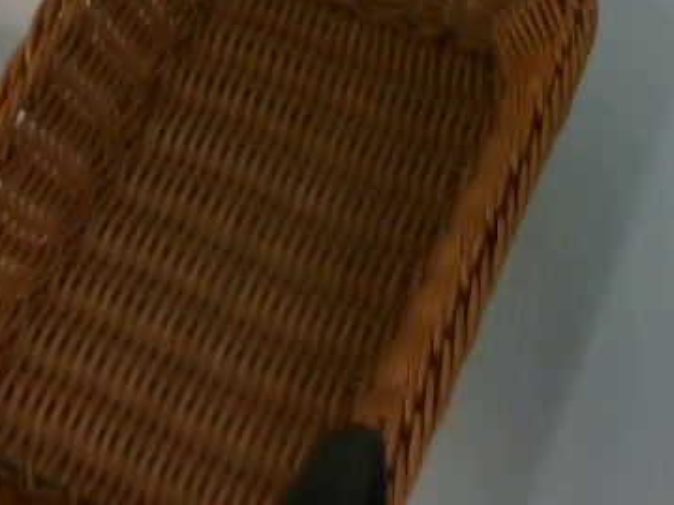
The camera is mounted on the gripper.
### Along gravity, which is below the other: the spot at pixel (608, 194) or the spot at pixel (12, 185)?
the spot at pixel (608, 194)

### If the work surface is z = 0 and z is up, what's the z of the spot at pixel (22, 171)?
47 millimeters

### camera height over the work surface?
442 millimeters

